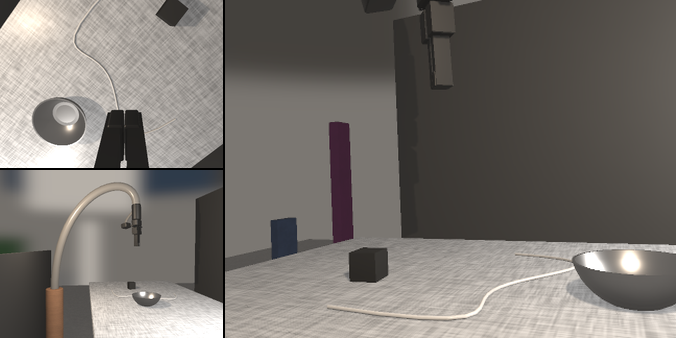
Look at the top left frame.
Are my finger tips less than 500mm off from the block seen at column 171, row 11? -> yes
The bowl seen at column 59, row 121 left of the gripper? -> yes
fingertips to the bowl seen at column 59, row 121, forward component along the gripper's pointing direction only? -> It's 24.5cm.
